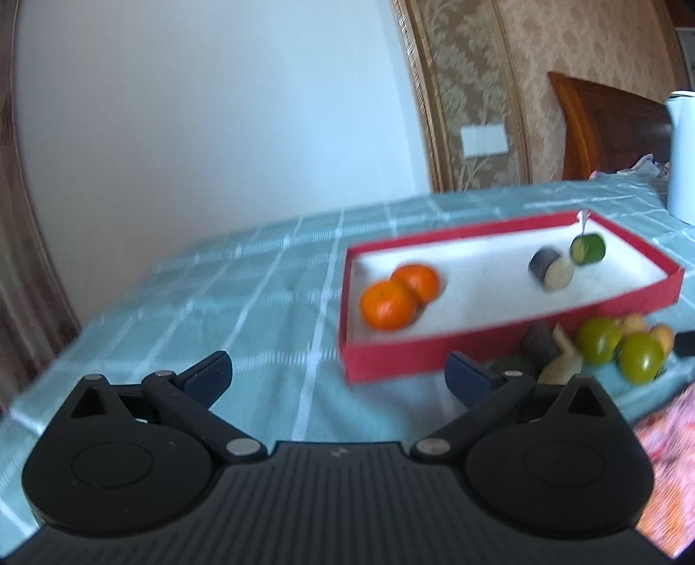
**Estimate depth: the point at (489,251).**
34.2 centimeters

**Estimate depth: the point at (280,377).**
22.9 centimeters

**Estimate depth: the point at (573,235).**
32.9 centimeters

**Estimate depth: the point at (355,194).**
90.8 centimeters

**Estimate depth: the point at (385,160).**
89.1 centimeters

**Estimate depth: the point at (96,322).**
39.0 centimeters

